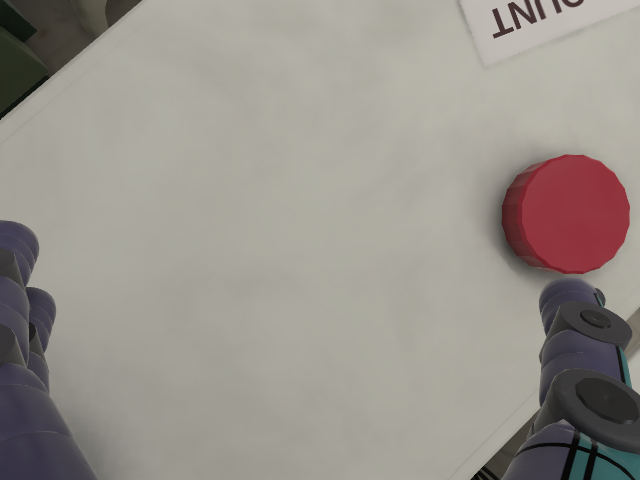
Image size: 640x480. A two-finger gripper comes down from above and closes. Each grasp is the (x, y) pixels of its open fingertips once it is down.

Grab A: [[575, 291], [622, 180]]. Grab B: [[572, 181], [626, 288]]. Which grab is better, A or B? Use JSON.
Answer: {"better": "A", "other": "finger_hits_object"}

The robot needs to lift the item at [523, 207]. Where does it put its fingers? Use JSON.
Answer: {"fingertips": [[552, 150], [564, 279]]}

